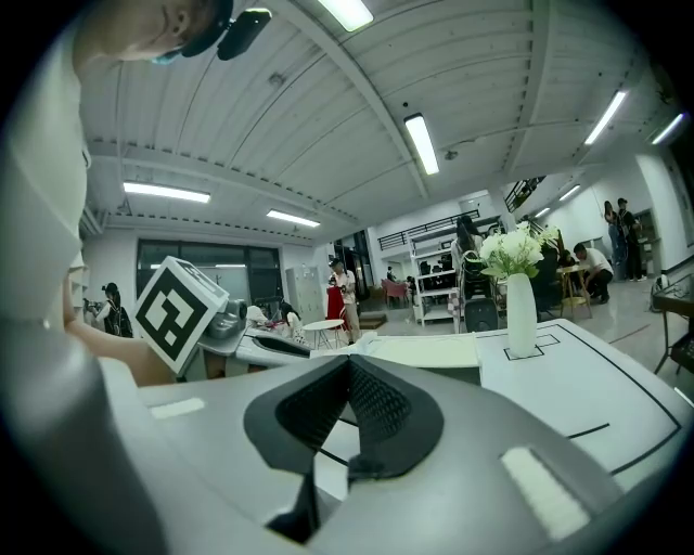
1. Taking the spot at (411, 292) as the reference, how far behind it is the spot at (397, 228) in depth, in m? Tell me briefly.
About 0.82 m.
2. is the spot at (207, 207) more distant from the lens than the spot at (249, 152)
Yes.
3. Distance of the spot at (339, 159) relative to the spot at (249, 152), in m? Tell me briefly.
About 1.24 m.
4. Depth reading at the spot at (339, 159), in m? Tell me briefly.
Roughly 2.11 m from the viewpoint.
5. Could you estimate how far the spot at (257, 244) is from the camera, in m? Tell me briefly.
It's 4.09 m away.
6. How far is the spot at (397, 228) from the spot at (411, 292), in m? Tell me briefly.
2.47 m or so.
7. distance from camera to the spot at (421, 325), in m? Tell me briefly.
Approximately 3.18 m.
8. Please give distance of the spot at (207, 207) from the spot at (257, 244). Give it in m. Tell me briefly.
Around 1.79 m, point to point.
